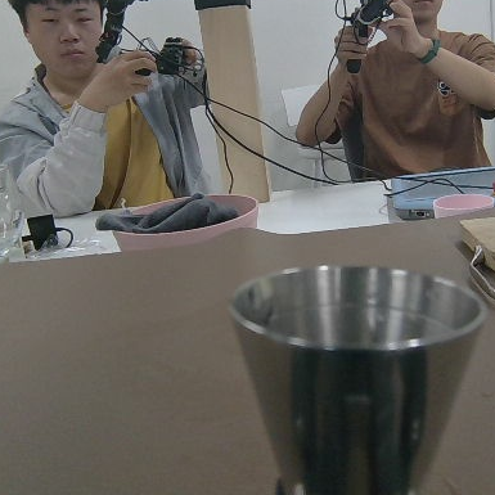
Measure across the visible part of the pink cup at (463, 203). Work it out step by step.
Real size ≈ 7.5 cm
Opposite edges: (434, 207), (494, 199)
Size in pixels = √((494 − 434)² + (207 − 199)²) = 61 px
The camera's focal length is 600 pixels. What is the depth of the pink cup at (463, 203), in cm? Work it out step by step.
Distance = focal length × real size ÷ size in pixels = 600 × 7.5 ÷ 61 = 73.8 cm
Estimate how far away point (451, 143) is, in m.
1.64
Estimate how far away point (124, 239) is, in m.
0.73
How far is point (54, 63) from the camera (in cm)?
137.5
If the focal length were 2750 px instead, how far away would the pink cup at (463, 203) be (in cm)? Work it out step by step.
Distance = focal length × real size ÷ size in pixels = 2750 × 7.5 ÷ 61 = 338.1 cm
